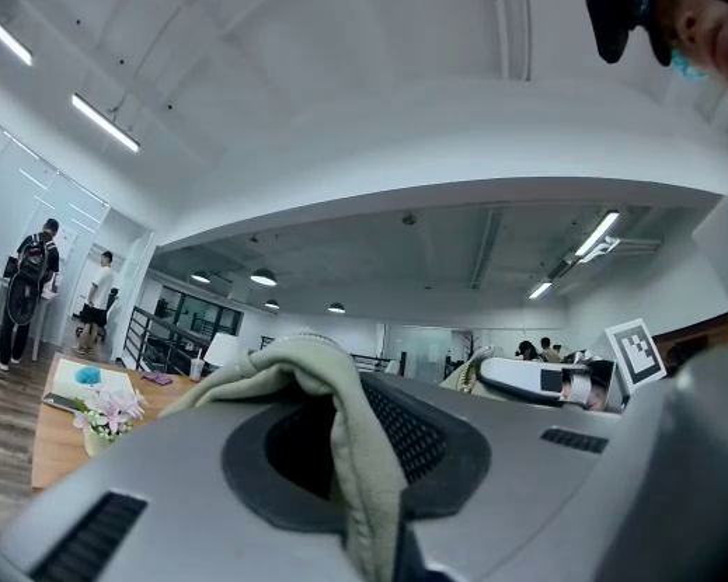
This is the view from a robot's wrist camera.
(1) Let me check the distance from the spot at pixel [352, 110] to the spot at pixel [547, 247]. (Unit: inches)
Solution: Roughly 173.5 in
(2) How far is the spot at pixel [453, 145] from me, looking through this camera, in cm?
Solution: Roughly 119.8 cm
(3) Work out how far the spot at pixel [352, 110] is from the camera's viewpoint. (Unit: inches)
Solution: Roughly 69.2 in
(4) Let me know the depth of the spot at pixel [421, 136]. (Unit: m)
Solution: Roughly 1.332 m
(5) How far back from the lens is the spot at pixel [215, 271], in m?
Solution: Roughly 5.191 m
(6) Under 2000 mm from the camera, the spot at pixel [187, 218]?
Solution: Nope
